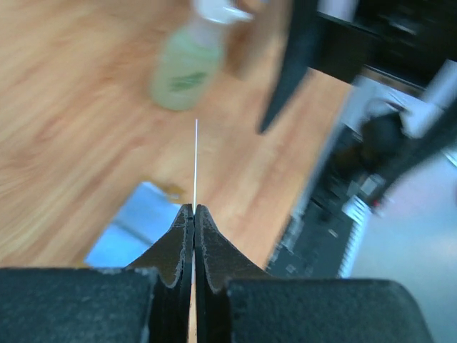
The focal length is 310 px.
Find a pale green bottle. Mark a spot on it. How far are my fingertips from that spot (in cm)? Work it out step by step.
Where the fingertips would meet: pixel (194, 210), depth: about 14.9 cm
Pale green bottle: pixel (192, 56), depth: about 38.9 cm
Ahead = object depth - fingertip depth = 38.9 - 14.9 = 24.0 cm
Right of the fingertips: about -0.4 cm
Down from the fingertips: about -16.6 cm
Distance = sqrt(ahead^2 + right^2 + down^2) = sqrt(24.0^2 + (-0.4)^2 + (-16.6)^2) = 29.2 cm
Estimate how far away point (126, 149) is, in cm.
44.6
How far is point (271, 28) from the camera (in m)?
0.477
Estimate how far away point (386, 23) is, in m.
0.198
